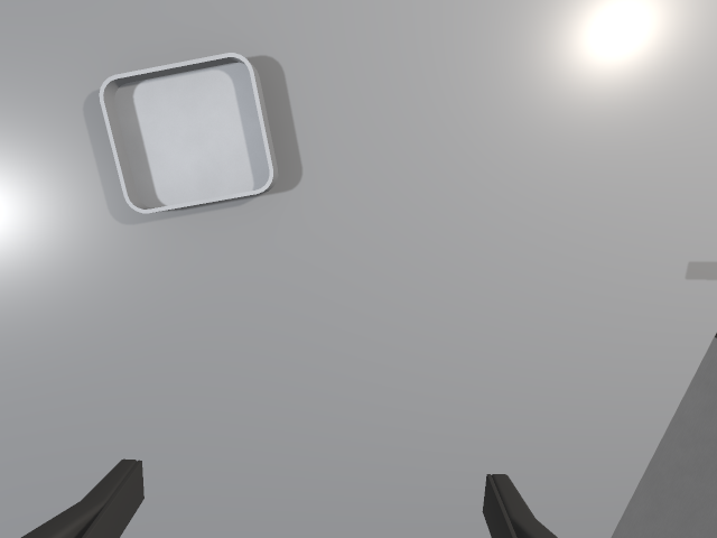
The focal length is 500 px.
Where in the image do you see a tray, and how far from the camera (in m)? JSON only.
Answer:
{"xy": [189, 132], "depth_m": 0.358}

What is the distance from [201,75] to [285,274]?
15.3cm

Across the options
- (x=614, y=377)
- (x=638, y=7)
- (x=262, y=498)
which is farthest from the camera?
(x=262, y=498)

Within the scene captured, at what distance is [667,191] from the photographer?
360 mm

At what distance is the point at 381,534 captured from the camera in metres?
0.415

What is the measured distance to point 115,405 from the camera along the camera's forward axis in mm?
400

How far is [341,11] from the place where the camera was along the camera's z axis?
34.4 centimetres

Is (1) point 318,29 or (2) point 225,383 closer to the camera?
(1) point 318,29

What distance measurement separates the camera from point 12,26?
351 mm

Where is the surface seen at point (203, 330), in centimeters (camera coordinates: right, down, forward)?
(-12.1, 4.8, 38.7)

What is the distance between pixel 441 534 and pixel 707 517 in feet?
4.777

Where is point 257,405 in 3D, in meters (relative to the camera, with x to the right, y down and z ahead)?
(-0.081, 0.109, 0.397)

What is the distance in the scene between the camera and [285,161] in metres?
0.363

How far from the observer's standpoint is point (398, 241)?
1.219 feet

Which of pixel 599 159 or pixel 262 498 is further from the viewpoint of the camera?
pixel 262 498

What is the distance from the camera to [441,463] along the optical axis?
40.2cm

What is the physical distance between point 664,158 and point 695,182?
29mm

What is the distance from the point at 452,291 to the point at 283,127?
0.174m
